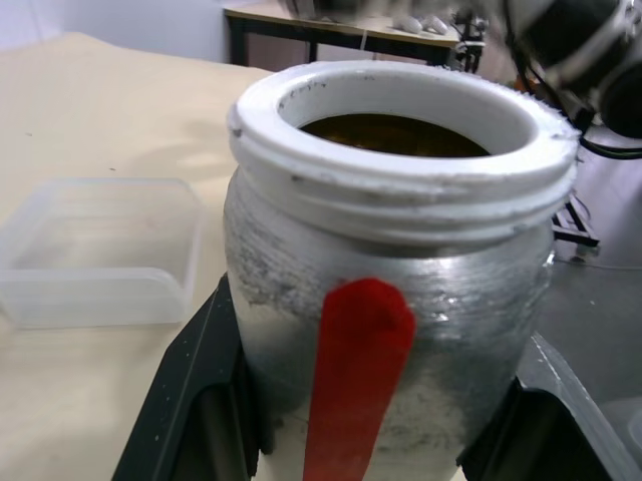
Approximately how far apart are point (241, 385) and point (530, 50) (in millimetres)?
312

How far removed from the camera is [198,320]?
69mm

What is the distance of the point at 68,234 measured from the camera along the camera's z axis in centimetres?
28.5

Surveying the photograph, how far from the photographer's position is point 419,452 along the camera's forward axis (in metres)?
0.06

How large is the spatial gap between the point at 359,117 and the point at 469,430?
0.05m

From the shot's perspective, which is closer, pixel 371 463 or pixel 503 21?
pixel 371 463

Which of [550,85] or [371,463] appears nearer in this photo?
[371,463]

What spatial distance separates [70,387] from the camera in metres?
0.19

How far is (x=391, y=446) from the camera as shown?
0.194 feet

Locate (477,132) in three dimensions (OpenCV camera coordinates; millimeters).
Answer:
(25, -18, 63)

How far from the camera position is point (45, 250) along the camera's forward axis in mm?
270

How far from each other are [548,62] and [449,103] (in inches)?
10.86

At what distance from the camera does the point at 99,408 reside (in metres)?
0.18

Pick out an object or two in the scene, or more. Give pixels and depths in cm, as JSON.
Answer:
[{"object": "jar", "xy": [386, 312], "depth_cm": 5.4}]

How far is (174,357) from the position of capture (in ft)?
0.20

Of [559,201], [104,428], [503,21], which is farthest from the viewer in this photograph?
[503,21]

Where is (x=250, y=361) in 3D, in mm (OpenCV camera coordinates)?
(-11, 19, 62)
